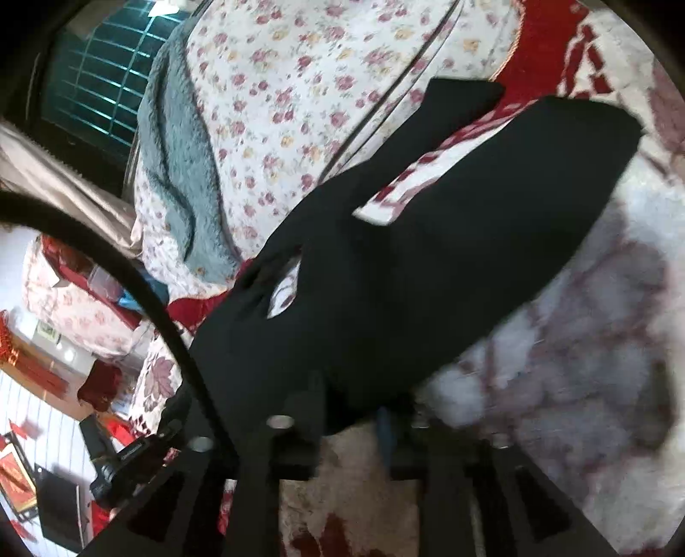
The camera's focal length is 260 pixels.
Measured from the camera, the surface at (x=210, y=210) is 50.0cm away.
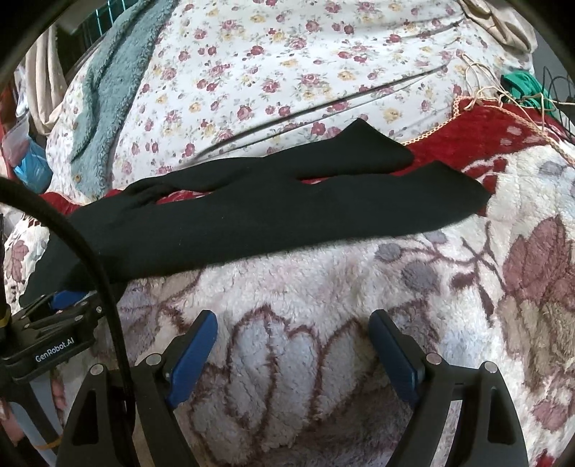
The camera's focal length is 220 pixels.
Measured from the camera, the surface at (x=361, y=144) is 25.7cm away.
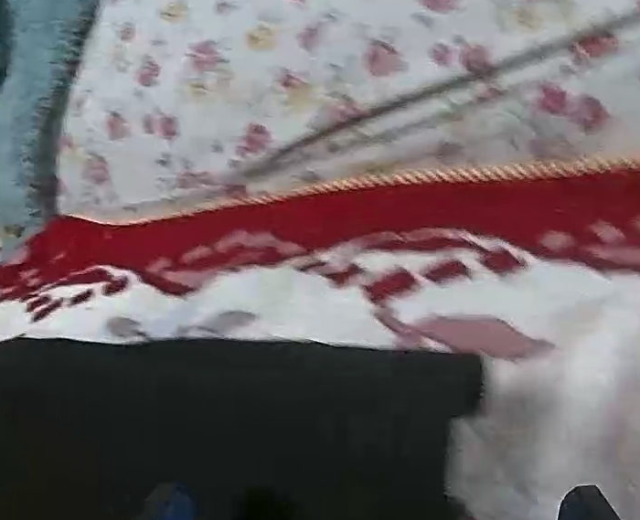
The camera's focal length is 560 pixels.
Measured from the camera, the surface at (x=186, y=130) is 46.6cm away.
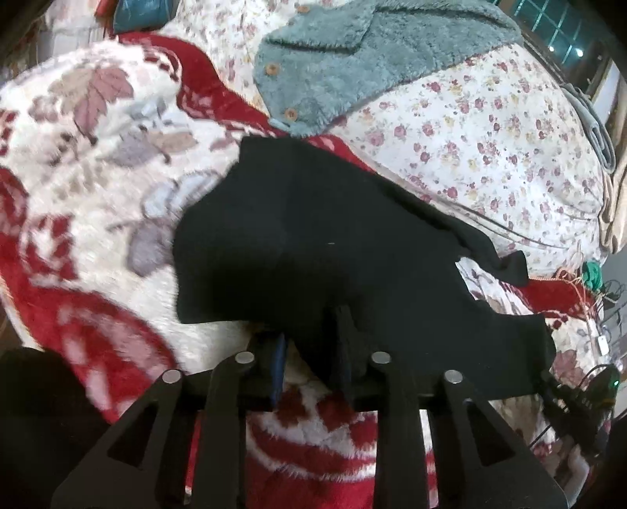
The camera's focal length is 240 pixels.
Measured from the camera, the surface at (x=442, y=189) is 41.4cm away.
